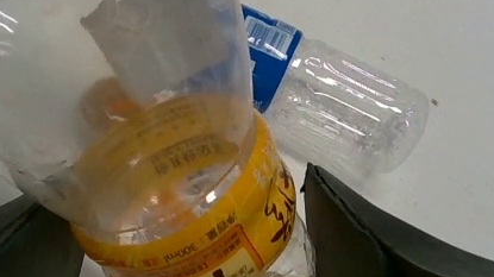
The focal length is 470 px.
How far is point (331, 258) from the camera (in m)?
0.117
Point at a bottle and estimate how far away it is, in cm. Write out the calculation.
Location: (336, 112)
Opposite edges: (290, 154), (342, 52)
Size in the image = sqrt((342 - 290)**2 + (154 - 52)**2) = 114 px
Actual size ~ 8.1 cm
Distance = focal length * actual size / size in the image = 470 * 8.1 / 114 = 33.4 cm
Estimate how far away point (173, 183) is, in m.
0.099
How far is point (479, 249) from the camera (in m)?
0.339
